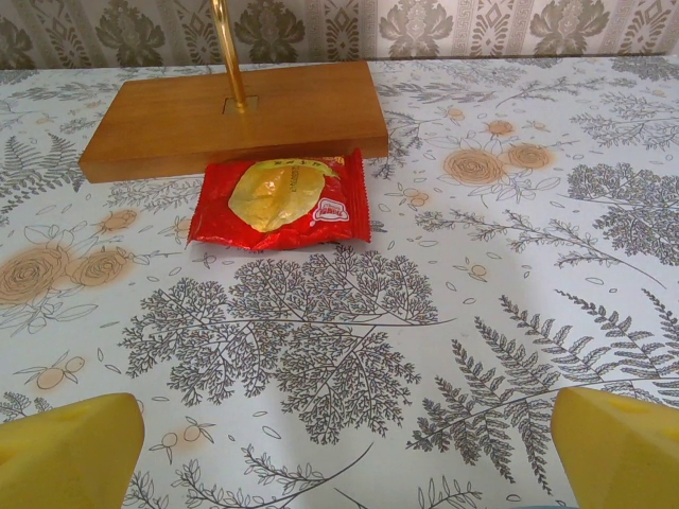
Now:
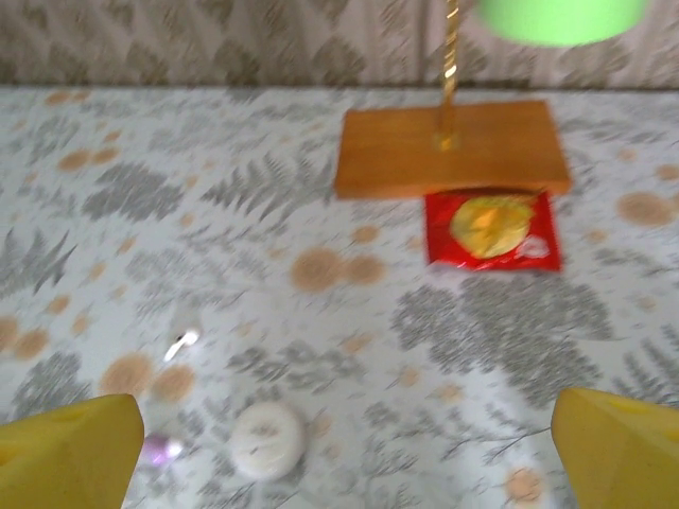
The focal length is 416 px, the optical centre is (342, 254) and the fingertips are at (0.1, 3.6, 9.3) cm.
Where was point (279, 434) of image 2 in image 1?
out of view
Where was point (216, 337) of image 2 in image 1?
out of view
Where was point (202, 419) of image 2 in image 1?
out of view
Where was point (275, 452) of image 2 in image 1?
out of view
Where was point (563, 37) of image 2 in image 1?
out of view
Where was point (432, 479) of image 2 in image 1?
out of view
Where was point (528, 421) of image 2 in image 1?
[306, 467]
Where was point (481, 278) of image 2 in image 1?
[266, 261]
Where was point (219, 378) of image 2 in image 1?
out of view
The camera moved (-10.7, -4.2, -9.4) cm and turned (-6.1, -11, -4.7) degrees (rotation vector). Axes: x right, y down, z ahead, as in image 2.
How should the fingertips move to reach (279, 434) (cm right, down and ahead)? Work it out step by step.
In image 1: out of view, so can't triangulate
Estimated depth ~ 26.6 cm
Right of the camera = (x - centre x) * depth / focal length = (279 - 342) * 26.6 / 416 = -4.0 cm
Down from the camera = (y - centre y) * depth / focal length = (434 - 254) * 26.6 / 416 = 11.5 cm
From the fingertips = (right, down, depth) - fingertips = (-4.0, 11.5, 26.6) - (0.1, 3.6, 9.3) = (-4.1, 7.9, 17.3) cm
Between the fingers? no
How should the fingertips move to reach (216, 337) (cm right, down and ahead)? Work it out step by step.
In image 1: out of view, so can't triangulate
Estimated depth ~ 33.3 cm
Right of the camera = (x - centre x) * depth / focal length = (216 - 342) * 33.3 / 416 = -10.1 cm
Down from the camera = (y - centre y) * depth / focal length = (337 - 254) * 33.3 / 416 = 6.6 cm
From the fingertips = (right, down, depth) - fingertips = (-10.1, 6.6, 33.3) - (0.1, 3.6, 9.3) = (-10.2, 3.0, 24.0) cm
Between the fingers? no
